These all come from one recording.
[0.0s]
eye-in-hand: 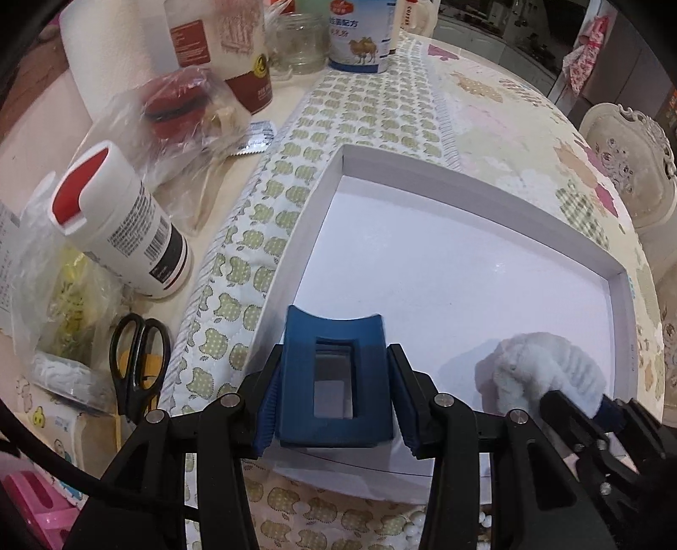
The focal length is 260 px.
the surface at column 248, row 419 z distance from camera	71 mm
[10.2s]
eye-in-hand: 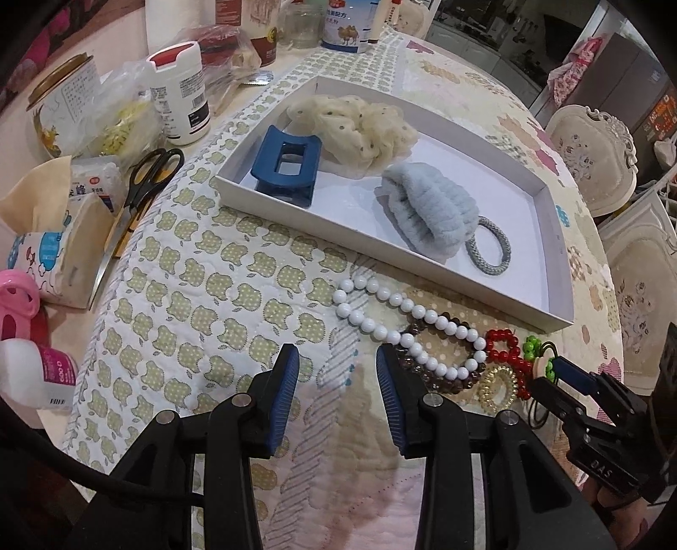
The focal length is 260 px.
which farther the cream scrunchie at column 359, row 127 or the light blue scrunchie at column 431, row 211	the cream scrunchie
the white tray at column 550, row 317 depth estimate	171 mm
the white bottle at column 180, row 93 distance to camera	154 mm
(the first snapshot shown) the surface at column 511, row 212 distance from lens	178 mm
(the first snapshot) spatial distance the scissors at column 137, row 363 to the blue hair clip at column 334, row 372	134 mm
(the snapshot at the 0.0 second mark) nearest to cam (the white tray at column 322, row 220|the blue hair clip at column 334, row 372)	the blue hair clip
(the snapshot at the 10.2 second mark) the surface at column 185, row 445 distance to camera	60 mm
